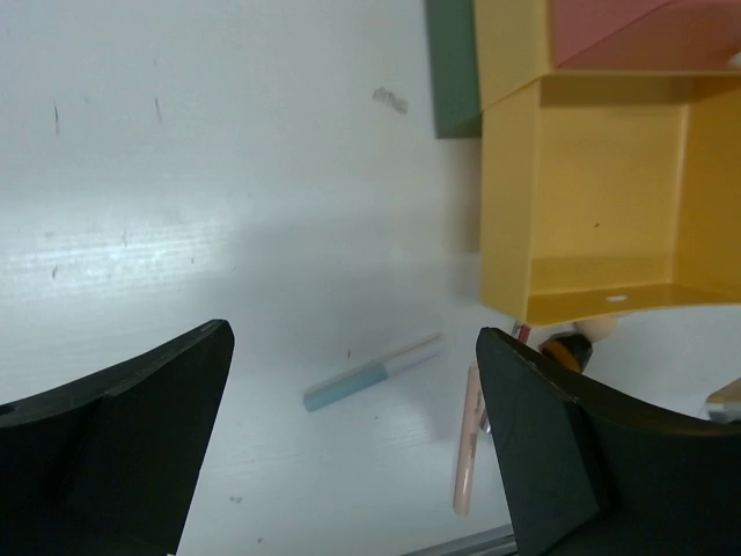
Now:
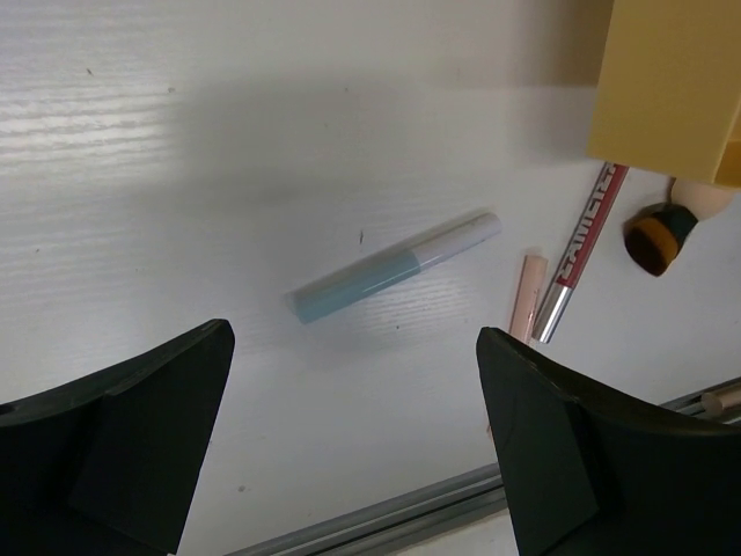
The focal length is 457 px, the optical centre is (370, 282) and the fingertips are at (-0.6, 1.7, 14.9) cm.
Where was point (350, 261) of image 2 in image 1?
[341, 370]
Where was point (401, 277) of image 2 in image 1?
[378, 380]
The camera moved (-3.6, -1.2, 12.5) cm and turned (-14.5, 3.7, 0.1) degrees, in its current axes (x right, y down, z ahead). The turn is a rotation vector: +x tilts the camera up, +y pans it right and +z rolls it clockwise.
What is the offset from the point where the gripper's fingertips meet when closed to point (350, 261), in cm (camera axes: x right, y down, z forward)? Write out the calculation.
Match in image 1: (341, 370)
Lens distortion: small
Corrected for the turn = (341, 370) rotated by (14.5, -3.7, -0.1) degrees = (312, 253)
Parallax in x = 312 - 350 = -38 px
Pixels from centre = 312 - 370 = -58 px
Depth = (focal length × move right - pixels from centre × move ahead) / parallax = (457 × (-3.6) - (-58) × 12.5) / (-38) = (-1645.2 - (-725)) / (-38) = -920.2 / (-38) = 24.2 cm
Right of the camera = (x - centre x) × depth / focal length = (350 - 370) × 24.2 / 457 = -1.1 cm
Down from the camera = (y - centre y) × depth / focal length = (261 - 282) × 24.2 / 457 = -1.1 cm
From the fingertips = (right, down, depth) - fingertips = (-1.1, -1.1, 24.2) - (-0.6, 1.7, 14.9) = (-0.5, -2.8, 9.3) cm
Between the fingers? no
